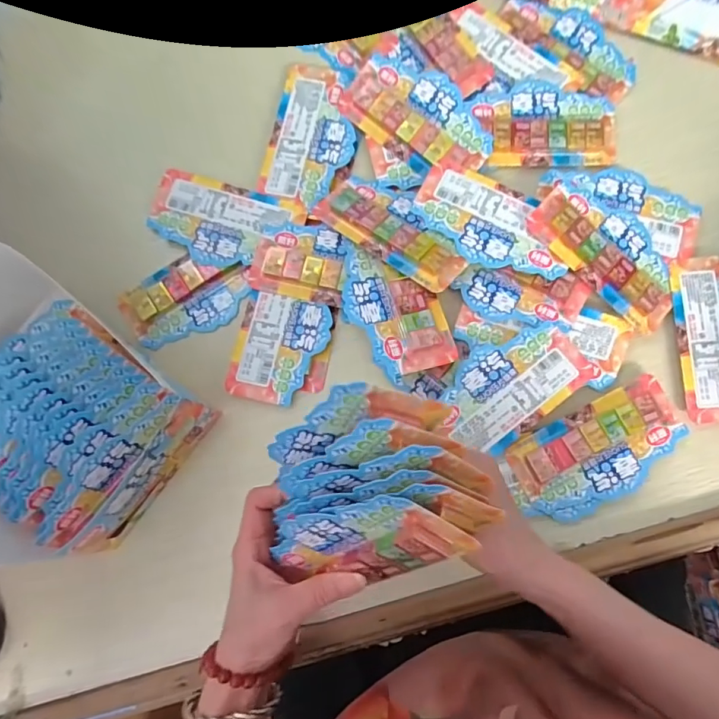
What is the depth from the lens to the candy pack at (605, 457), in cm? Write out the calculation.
Edges: (517, 503), (679, 411)
True size parallel to the image plane ≈ 15.7 cm
Size in the image = √((679 − 517)² + (503 − 411)²) = 186 px
Focal length ≈ 470 px
Distance = focal length × true size / size in the image = 470 × 15.7 / 186 = 39.7 cm
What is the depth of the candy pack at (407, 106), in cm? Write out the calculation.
Edges: (344, 91), (492, 150)
True size parallel to the image plane ≈ 14.8 cm
Size in the image = √((492 − 344)² + (150 − 91)²) = 159 px
Distance = focal length × true size / size in the image = 470 × 14.8 / 159 = 43.7 cm
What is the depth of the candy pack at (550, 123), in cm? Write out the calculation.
Edges: (472, 112), (615, 112)
True size parallel to the image plane ≈ 13.2 cm
Size in the image = 615 − 472 = 143 px
Distance = focal length × true size / size in the image = 470 × 13.2 / 143 = 43.4 cm
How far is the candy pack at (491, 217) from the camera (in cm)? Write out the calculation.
Edges: (422, 184), (564, 275)
True size parallel to the image plane ≈ 15.1 cm
Size in the image = √((564 − 422)² + (275 − 184)²) = 169 px
Distance = focal length × true size / size in the image = 470 × 15.1 / 169 = 42.0 cm
